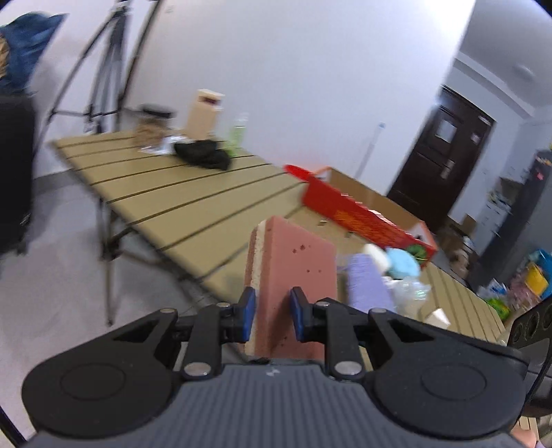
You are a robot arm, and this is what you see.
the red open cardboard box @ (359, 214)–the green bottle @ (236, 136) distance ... 38.4 centimeters
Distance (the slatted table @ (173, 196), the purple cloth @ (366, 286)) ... 31.2 centimeters
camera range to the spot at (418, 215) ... 358.0 centimeters
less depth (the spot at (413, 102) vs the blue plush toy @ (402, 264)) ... The blue plush toy @ (402, 264)
